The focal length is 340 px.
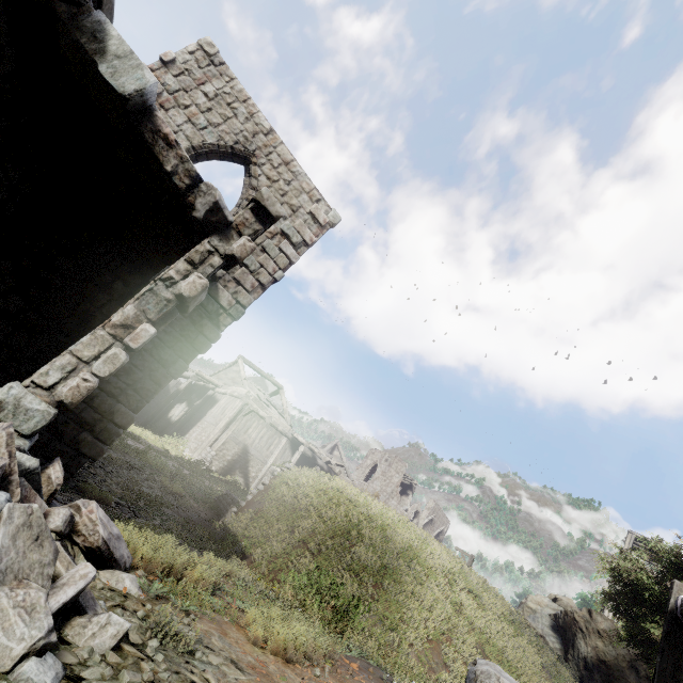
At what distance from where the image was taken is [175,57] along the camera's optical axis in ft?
29.0

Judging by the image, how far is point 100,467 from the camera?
10.4 metres

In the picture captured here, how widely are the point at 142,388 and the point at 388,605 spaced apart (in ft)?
23.4

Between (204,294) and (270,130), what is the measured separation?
26.4ft

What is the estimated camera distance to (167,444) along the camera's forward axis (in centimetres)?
2009

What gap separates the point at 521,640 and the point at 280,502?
7.23m

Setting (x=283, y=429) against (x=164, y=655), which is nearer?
(x=164, y=655)

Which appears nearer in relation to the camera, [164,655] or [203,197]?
[164,655]

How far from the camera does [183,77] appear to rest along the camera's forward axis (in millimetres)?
9000

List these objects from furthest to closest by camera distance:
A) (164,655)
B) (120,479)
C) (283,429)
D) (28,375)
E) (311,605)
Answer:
(283,429) → (120,479) → (28,375) → (311,605) → (164,655)

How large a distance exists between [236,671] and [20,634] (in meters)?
1.74

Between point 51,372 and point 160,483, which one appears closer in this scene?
point 51,372

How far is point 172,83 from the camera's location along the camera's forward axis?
885cm

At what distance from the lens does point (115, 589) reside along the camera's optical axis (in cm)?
315

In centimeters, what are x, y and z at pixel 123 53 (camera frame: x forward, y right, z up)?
(354, -226, 298)

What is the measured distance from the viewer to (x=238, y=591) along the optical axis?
4750 millimetres

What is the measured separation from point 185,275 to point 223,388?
24122 millimetres

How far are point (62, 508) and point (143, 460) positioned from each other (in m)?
12.6

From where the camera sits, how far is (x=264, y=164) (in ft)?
33.3

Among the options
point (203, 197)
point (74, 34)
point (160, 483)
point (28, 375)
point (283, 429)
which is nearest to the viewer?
point (74, 34)

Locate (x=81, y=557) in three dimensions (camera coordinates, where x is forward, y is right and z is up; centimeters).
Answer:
(319, -243, -202)

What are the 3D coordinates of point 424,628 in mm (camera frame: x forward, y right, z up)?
(6316, 1530, -5300)

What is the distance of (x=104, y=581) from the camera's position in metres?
3.20
